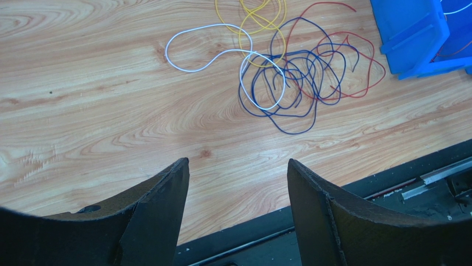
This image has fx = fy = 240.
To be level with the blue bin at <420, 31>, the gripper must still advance 27.8 cm.
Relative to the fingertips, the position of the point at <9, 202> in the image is lower.
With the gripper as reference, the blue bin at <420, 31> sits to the right.
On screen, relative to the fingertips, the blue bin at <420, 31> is higher.
